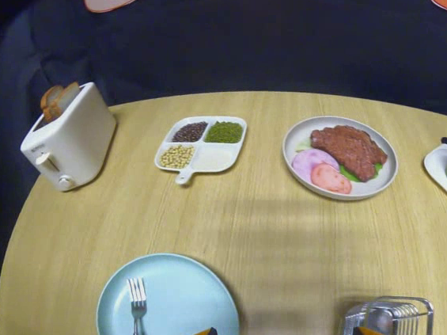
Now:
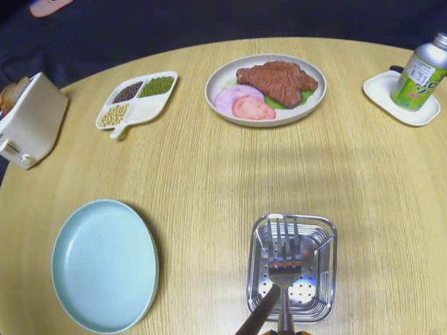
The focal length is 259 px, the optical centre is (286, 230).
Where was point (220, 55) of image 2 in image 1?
[286, 108]
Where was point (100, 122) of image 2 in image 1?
[159, 160]
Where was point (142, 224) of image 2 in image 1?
[222, 289]
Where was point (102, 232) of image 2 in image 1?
[168, 289]
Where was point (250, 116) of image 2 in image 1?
[329, 187]
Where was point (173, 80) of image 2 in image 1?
[242, 129]
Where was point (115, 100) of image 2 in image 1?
[175, 138]
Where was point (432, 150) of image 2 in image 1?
out of view
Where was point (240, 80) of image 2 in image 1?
[314, 143]
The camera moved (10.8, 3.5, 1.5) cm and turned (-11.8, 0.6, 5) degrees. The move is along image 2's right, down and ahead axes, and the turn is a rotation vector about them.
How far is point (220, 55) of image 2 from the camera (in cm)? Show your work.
In image 1: (286, 108)
Lens distortion: too large to triangulate
Estimated depth ≈ 42.6 cm
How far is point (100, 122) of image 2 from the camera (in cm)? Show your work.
In image 1: (159, 160)
Lens distortion: too large to triangulate
Estimated depth ≈ 35.6 cm
